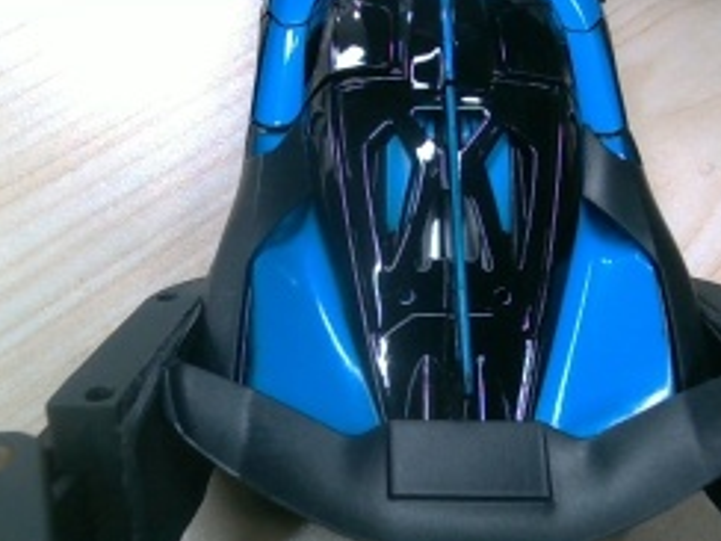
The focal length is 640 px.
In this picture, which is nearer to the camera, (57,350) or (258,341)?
(258,341)

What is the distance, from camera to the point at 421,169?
3.12 inches

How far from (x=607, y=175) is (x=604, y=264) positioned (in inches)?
0.54

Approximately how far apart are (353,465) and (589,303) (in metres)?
0.03

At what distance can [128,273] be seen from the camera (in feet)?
0.39

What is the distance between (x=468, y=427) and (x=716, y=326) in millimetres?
36

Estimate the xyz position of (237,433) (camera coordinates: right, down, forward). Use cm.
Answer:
(-1.2, 1.6, 6.3)

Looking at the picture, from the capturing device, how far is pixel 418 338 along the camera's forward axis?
2.79 inches

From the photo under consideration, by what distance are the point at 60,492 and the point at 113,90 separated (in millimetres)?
106

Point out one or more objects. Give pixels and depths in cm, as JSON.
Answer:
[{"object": "toy car", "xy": [450, 190], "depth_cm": 7.7}]

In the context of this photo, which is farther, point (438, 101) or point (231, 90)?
point (231, 90)

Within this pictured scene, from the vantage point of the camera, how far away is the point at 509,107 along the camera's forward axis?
0.08 m

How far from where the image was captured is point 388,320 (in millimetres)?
72

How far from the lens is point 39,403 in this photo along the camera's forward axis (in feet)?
0.35

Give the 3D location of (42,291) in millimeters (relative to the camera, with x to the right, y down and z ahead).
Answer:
(-58, 4, 118)

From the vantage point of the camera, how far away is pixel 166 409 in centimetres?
6.9

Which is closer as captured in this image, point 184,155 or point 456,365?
point 456,365

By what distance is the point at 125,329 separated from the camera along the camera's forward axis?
0.08 m
